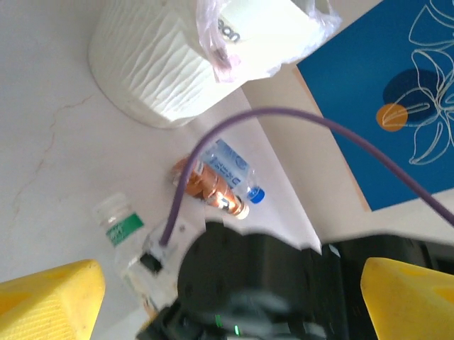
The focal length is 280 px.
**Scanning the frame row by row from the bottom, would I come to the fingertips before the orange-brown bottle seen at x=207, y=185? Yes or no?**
Yes.

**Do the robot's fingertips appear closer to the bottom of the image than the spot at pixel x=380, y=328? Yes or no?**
No.

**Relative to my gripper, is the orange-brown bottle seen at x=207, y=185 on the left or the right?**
From what I can see, left.

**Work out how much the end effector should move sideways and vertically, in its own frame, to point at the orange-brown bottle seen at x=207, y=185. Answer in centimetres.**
Move 3.5 centimetres to the left and 14.1 centimetres down.

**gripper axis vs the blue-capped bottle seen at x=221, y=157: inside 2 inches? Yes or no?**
no

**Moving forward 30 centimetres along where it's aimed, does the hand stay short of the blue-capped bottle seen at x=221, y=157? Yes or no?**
yes

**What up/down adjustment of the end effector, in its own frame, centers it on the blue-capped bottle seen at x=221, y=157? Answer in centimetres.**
The TCP, moving up or down in the gripper frame to center on the blue-capped bottle seen at x=221, y=157, needs to go 12.2 centimetres down.

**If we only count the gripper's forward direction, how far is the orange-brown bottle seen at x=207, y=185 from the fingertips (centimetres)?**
31.5 centimetres along the approach axis.

